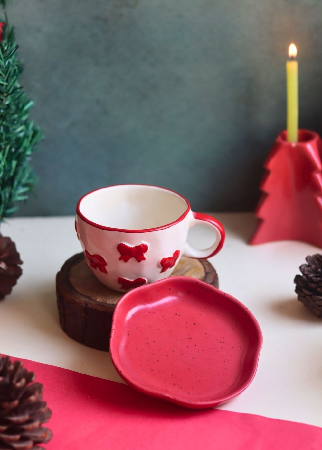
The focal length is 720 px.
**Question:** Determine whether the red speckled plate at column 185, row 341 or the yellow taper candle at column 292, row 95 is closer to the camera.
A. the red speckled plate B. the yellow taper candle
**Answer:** A

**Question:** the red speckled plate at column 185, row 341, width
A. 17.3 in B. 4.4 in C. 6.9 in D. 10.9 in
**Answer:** B

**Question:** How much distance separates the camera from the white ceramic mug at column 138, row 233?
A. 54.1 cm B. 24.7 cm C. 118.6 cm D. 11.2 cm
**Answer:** A

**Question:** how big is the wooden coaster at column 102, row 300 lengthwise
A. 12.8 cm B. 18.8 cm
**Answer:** A

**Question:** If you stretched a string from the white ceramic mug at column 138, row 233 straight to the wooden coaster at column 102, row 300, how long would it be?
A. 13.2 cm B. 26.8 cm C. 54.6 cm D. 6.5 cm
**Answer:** D

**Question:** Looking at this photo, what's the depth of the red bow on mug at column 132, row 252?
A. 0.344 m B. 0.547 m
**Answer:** B

